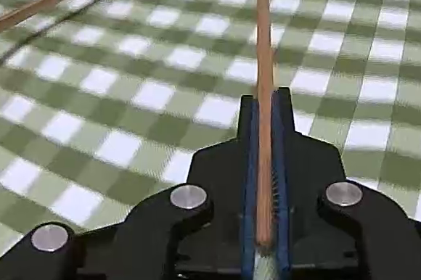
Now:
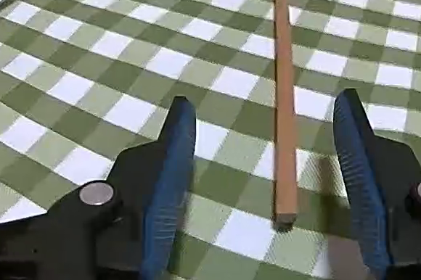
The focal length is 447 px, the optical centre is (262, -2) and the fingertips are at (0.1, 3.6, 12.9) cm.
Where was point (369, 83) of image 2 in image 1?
[353, 99]
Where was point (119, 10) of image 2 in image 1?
[105, 45]
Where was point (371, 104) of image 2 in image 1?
[354, 121]
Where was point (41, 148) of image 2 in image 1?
[37, 187]
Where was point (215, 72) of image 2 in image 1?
[199, 100]
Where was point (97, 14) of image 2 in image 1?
[85, 51]
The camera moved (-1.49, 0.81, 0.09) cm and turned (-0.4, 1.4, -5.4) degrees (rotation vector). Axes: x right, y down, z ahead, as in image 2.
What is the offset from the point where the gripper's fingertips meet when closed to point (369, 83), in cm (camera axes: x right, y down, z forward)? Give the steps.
Match in image 1: (353, 99)
Lens distortion: small
Corrected for the turn = (353, 99) rotated by (0.4, -1.4, 5.4) degrees = (332, 103)
Shift in x = 332 - 369 = -37 px
Pixels from centre = 332 - 262 = 70 px
Depth = (focal length * move right - pixels from centre * move ahead) / shift = (447 * (-1.49) - 70 * 0.09) / (-37) = (-666.03 - 6.3) / (-37) = -672.33 / (-37) = 18.2 cm
Right of the camera ~ 4.5 cm
Down from the camera ~ 3.6 cm
From the fingertips = (right, down, depth) - fingertips = (4.5, 3.6, 18.2) - (0.1, 3.6, 12.9) = (4.4, 0.0, 5.3) cm
Is that point where the fingertips would close? no
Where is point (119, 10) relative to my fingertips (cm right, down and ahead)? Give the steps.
Match in image 1: (105, 45)
Lens distortion: too large to triangulate
Estimated depth ~ 20.7 cm
Right of the camera ~ -6.9 cm
Down from the camera ~ 0.6 cm
From the fingertips = (right, down, depth) - fingertips = (-6.9, 0.6, 20.7) - (0.1, 3.6, 12.9) = (-7.0, -3.0, 7.8) cm
Is that point where the fingertips would close? no
